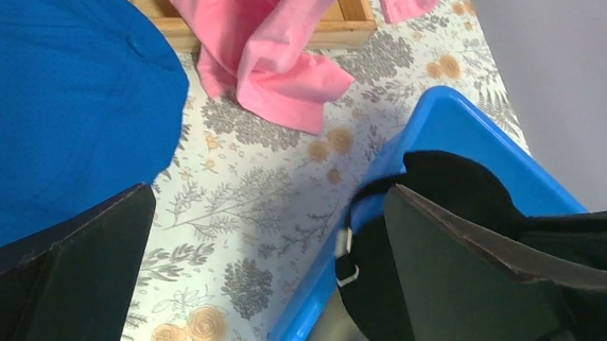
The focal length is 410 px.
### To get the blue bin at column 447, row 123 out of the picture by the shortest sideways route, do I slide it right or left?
right

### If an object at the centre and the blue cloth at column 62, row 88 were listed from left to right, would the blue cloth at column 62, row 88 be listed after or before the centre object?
before

